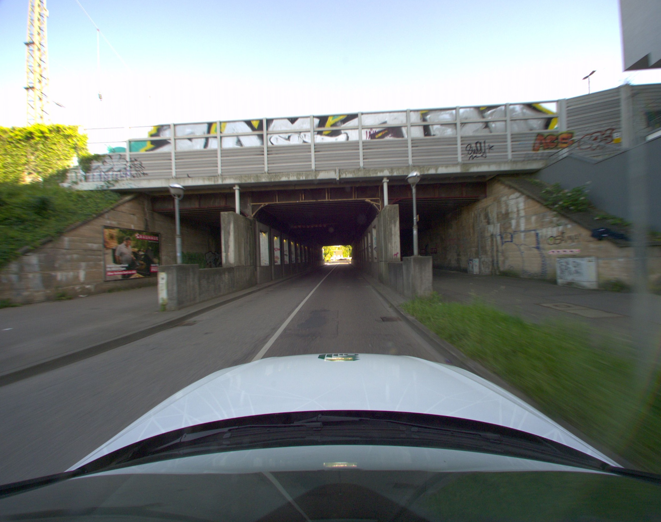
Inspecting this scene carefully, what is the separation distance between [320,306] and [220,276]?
4.96 meters

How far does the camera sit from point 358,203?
15.4 metres

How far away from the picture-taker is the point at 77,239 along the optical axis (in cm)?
1067

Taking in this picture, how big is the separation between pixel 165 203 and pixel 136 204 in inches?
56.6

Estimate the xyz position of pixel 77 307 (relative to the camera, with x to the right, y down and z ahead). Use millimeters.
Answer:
(-8807, 1626, 8463)

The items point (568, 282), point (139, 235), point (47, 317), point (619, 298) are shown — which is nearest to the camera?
point (619, 298)

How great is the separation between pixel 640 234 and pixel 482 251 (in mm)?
7387

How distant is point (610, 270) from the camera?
785cm

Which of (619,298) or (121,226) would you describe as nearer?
(619,298)

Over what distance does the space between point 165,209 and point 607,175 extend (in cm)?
2108

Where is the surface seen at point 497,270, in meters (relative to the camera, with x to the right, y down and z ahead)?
(8.93, 0.57, 13.57)

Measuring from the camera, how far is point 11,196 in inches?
419

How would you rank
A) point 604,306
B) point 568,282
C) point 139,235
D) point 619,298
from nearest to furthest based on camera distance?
point 604,306 → point 619,298 → point 568,282 → point 139,235

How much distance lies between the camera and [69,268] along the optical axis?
33.9 feet

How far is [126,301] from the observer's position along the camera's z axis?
9.58 m

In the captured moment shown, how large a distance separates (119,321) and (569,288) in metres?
13.7

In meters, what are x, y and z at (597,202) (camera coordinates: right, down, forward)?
(9.88, -2.12, 9.33)

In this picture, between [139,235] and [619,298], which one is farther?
[139,235]

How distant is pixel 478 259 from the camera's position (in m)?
15.4

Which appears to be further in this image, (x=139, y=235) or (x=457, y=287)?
(x=139, y=235)

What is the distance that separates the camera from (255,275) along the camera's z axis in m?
14.5

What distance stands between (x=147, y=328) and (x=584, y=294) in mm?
11849

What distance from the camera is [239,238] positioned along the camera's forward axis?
1243cm
